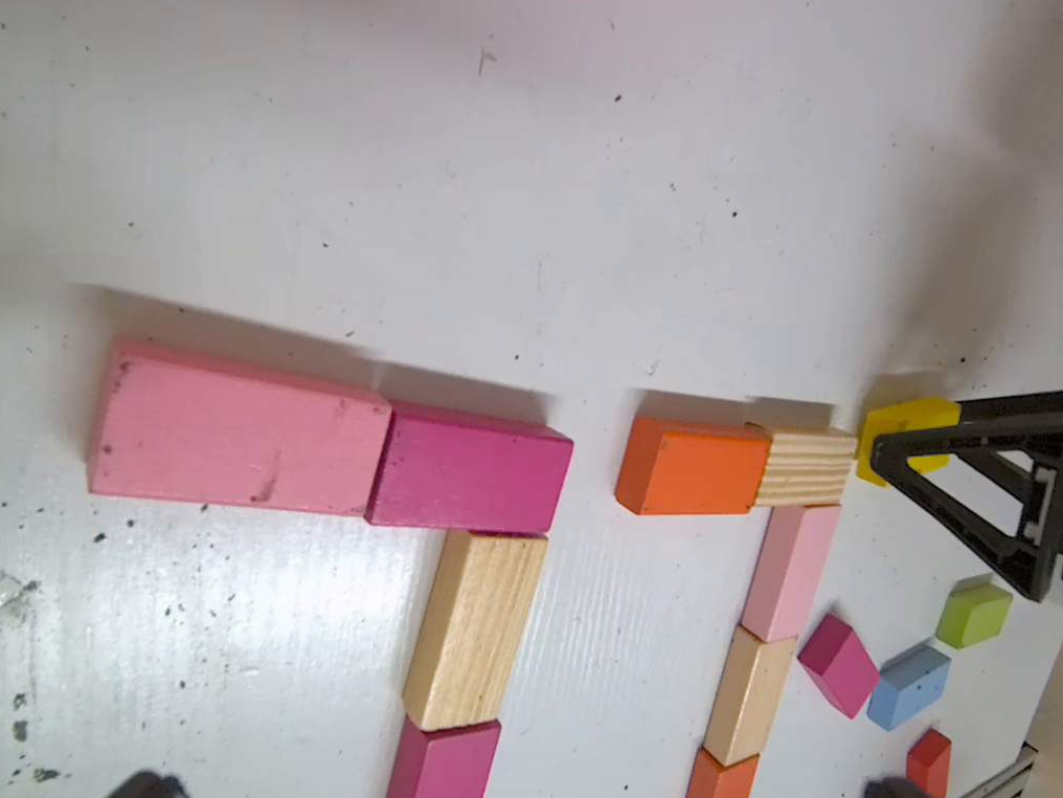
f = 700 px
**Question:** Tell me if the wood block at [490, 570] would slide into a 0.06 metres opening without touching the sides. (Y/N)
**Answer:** Y

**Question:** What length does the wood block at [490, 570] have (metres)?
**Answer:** The true length of the wood block at [490, 570], not its pixel size, is 0.059 metres.

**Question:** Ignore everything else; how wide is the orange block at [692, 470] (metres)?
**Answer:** In reality, the orange block at [692, 470] is 0.031 metres wide.

